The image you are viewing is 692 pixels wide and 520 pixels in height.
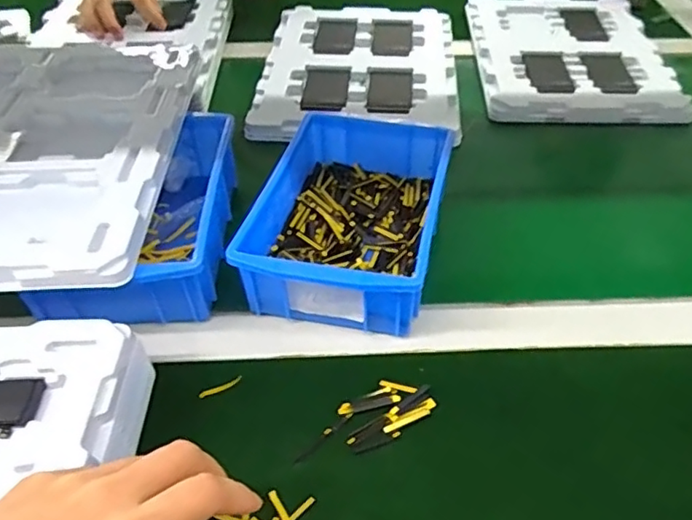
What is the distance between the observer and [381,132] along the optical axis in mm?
520

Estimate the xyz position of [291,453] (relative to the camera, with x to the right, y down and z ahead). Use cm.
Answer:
(-3.3, 11.9, 35.7)

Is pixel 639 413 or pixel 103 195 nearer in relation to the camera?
pixel 639 413

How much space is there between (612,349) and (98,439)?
1.108 feet

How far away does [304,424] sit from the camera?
37.1 cm

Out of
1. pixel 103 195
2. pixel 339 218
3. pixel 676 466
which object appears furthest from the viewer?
pixel 339 218

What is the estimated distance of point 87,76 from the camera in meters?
0.592

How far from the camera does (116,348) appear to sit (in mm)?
358

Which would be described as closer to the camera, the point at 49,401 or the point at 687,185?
the point at 49,401

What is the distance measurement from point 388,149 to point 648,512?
348 millimetres

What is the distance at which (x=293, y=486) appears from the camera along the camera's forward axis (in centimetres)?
34.2

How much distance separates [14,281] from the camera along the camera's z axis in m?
0.371

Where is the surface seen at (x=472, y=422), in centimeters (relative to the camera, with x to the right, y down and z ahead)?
(8.1, 10.5, 36.8)

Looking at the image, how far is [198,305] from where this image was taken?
1.399 ft

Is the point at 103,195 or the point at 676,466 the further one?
the point at 103,195

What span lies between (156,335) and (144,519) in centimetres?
19.2

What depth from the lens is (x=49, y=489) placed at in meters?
0.258

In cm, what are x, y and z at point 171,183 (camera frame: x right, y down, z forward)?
(-15.3, -6.7, 52.8)

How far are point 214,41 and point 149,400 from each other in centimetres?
47.2

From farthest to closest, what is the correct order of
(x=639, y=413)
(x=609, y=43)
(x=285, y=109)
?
(x=609, y=43) → (x=285, y=109) → (x=639, y=413)

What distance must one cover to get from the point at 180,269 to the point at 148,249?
3.86 inches

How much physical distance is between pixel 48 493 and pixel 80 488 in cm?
1.4

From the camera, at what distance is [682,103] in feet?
2.030
